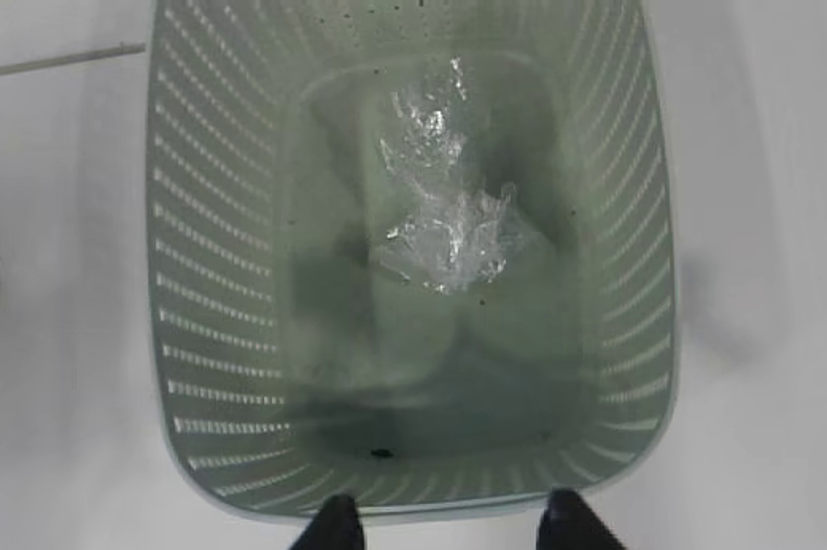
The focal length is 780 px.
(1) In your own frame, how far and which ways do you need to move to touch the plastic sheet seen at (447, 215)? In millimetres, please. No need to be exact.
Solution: Right: 4 mm; up: 2 mm; forward: 177 mm.
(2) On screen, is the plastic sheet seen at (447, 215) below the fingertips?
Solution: No.
